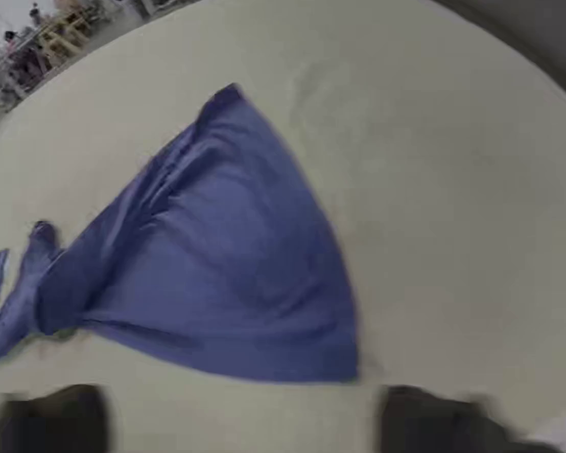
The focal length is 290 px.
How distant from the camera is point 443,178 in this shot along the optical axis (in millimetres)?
324

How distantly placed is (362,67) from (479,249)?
374mm

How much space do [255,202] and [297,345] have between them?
0.558ft

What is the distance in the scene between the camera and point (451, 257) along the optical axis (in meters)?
0.272

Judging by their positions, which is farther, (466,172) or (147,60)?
(147,60)

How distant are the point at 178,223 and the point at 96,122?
0.434m

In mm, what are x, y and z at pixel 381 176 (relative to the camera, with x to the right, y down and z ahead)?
(119, -61, 339)

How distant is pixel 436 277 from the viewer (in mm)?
265

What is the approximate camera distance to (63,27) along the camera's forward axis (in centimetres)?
293.6

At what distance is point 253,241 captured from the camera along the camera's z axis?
0.315m

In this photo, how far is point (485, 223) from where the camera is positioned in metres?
0.285

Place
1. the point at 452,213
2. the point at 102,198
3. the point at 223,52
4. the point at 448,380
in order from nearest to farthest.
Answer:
the point at 448,380, the point at 452,213, the point at 102,198, the point at 223,52

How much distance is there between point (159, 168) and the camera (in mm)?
388

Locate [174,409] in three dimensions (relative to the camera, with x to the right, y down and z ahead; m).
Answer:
(-0.103, 0.179, 0.233)

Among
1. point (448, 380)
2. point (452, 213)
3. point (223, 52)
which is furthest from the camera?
point (223, 52)

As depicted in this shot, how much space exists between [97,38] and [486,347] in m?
5.307

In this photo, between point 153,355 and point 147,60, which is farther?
point 147,60

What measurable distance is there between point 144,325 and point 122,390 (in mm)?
79

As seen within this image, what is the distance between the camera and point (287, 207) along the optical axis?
33.2cm

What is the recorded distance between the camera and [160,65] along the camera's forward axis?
645 millimetres

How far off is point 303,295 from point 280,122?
0.854 ft

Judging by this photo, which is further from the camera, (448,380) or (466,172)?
(466,172)

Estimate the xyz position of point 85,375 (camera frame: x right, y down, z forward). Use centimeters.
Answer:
(-23.0, 17.5, 25.7)
